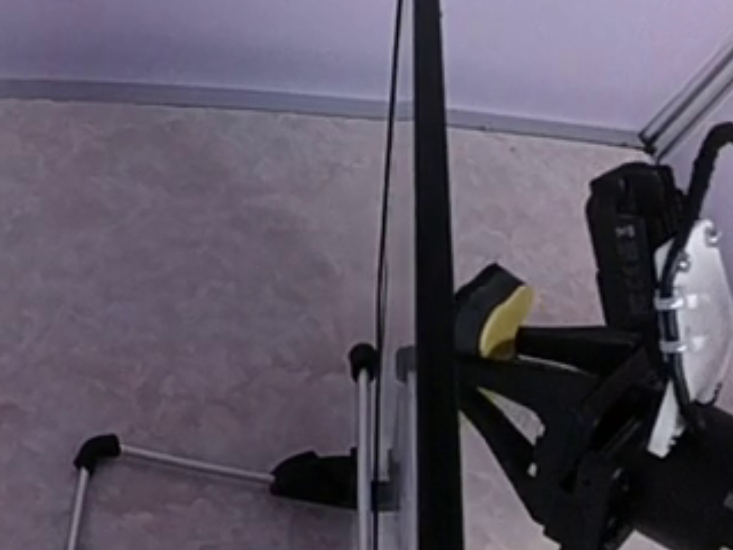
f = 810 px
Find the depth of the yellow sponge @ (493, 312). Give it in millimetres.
311 millimetres
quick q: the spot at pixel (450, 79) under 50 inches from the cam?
yep
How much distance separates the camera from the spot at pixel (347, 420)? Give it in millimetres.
456 millimetres
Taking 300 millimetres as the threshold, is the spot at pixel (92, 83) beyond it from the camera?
yep
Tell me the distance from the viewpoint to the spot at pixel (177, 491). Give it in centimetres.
39 centimetres
